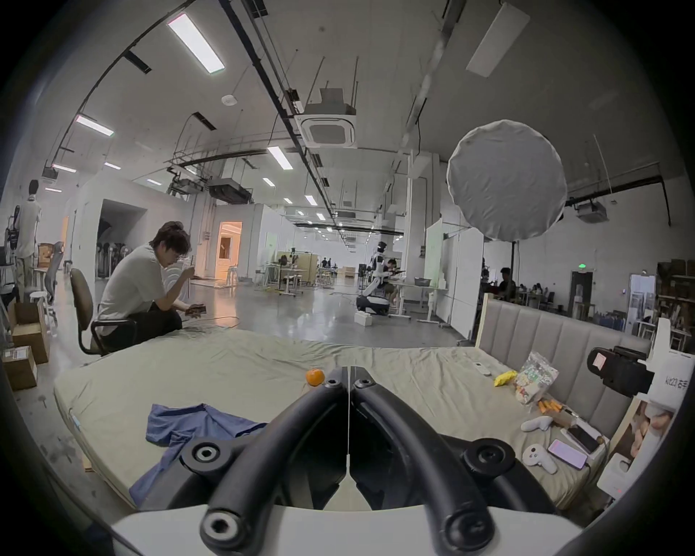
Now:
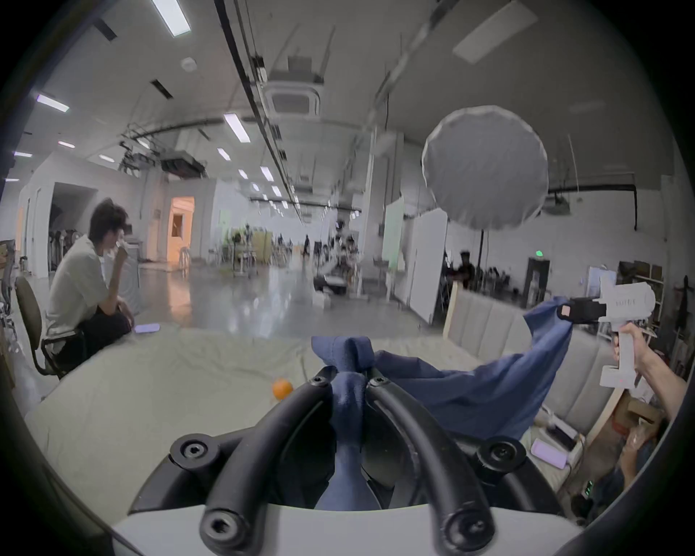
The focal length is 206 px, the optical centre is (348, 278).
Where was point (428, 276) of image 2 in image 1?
[467, 294]
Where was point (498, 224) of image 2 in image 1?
[524, 233]
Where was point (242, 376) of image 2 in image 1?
[281, 366]
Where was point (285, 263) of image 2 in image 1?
[329, 285]
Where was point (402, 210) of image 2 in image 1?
[441, 230]
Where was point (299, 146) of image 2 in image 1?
[340, 173]
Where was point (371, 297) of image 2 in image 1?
[413, 316]
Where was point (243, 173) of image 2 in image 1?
[288, 200]
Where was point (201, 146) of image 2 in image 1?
[247, 174]
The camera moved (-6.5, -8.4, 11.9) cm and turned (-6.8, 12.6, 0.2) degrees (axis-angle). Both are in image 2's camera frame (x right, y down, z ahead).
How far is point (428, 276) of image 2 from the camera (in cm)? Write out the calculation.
Same point in image 1: (467, 294)
Lens distortion: too large to triangulate
Depth ~ 311.4 cm
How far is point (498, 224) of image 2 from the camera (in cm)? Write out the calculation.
Same point in image 1: (524, 233)
Lens distortion: too large to triangulate
Depth ~ 111.5 cm
